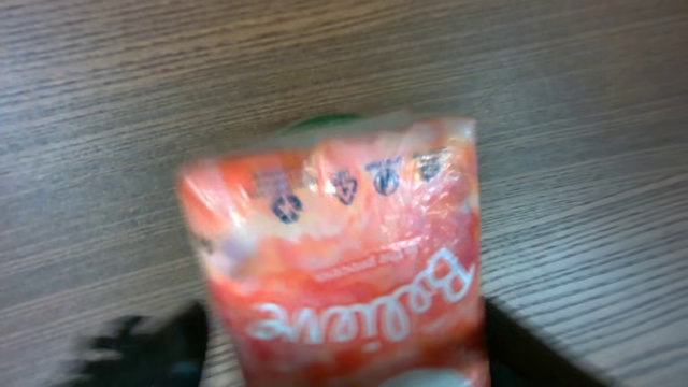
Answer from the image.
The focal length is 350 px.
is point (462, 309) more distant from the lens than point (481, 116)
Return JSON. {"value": false}
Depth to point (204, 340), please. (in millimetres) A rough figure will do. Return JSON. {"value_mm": 94}
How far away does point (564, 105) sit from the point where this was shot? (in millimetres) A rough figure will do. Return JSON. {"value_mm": 189}
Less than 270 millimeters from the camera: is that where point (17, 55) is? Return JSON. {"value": true}
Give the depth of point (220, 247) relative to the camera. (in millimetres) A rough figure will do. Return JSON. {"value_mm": 58}
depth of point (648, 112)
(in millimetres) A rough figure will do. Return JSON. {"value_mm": 200}
